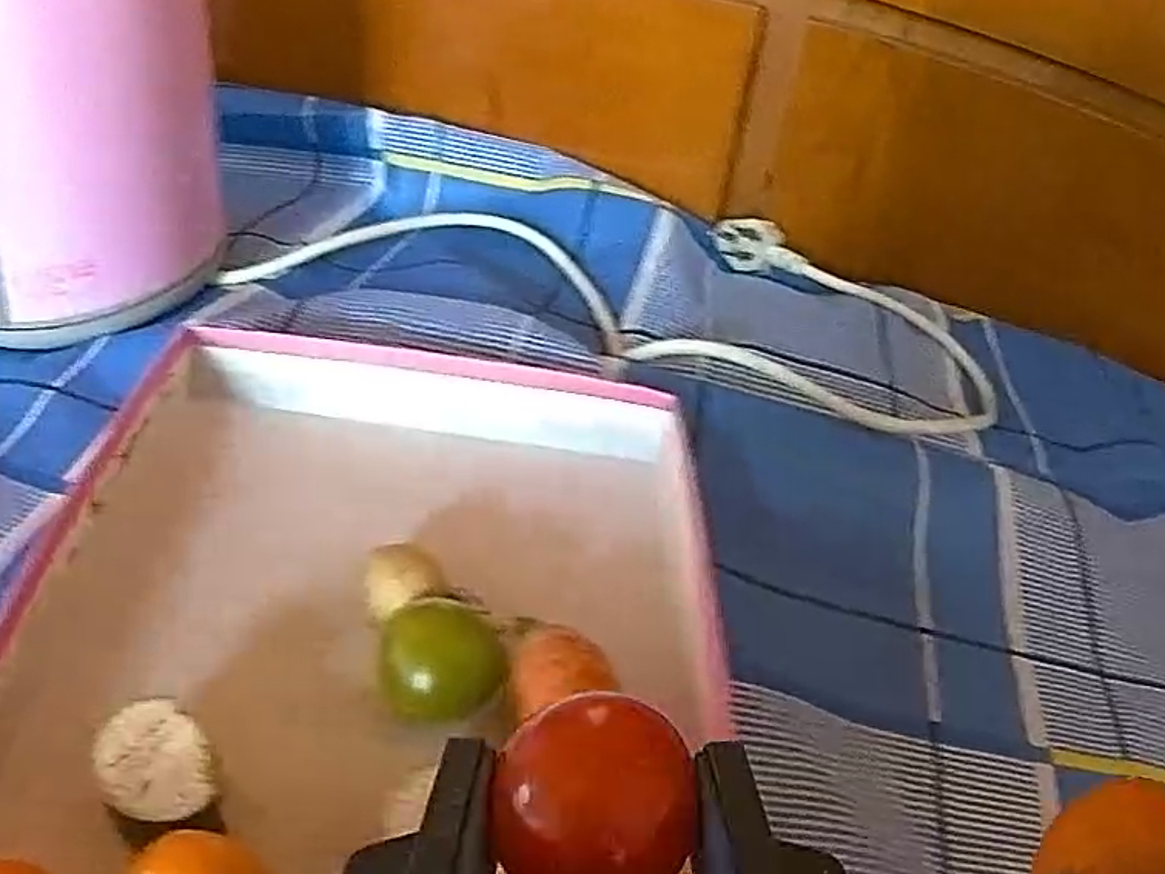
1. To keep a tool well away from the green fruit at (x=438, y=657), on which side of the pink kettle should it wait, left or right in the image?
left
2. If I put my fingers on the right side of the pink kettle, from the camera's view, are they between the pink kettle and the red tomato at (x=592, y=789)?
yes
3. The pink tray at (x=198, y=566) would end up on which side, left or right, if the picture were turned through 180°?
right
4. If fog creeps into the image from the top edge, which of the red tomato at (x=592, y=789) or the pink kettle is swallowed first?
the pink kettle
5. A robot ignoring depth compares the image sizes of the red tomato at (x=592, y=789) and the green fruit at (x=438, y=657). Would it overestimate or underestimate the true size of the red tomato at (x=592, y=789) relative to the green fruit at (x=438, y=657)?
overestimate
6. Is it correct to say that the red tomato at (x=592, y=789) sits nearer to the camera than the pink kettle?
yes
